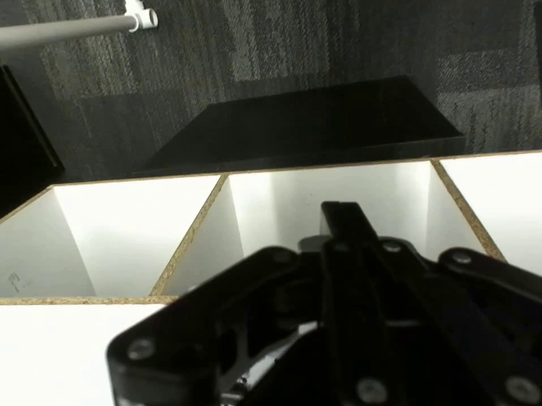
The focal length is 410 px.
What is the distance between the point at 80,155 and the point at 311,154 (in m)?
0.867

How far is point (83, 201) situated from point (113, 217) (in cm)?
5.8

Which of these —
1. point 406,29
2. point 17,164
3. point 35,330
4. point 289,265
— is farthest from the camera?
point 17,164

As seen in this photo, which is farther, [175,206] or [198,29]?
[198,29]

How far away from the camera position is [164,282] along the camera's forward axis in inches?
15.52

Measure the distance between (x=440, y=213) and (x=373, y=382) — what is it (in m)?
0.496

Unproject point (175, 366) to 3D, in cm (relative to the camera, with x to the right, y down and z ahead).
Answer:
(-2.0, 3.4, 8.5)

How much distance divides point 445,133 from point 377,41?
18.58 inches

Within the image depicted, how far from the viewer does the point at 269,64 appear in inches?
41.15

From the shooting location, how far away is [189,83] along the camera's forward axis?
1093mm

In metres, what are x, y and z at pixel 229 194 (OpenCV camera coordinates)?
(-0.063, -0.012, 0.625)

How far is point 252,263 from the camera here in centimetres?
11.7

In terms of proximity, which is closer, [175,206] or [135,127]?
[175,206]

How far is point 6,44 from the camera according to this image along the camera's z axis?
0.664m

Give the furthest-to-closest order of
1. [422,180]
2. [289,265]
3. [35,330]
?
1. [422,180]
2. [35,330]
3. [289,265]

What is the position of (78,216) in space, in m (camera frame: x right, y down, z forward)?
(-0.332, 0.024, 0.710)

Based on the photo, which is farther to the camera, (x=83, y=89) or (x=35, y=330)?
(x=83, y=89)

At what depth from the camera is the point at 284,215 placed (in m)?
0.644

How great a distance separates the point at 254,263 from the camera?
0.116 meters

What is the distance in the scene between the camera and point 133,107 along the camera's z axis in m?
1.145

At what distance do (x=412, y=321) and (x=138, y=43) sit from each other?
1.133 m

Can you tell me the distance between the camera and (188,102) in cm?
111.6

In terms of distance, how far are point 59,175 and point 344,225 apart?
1293mm
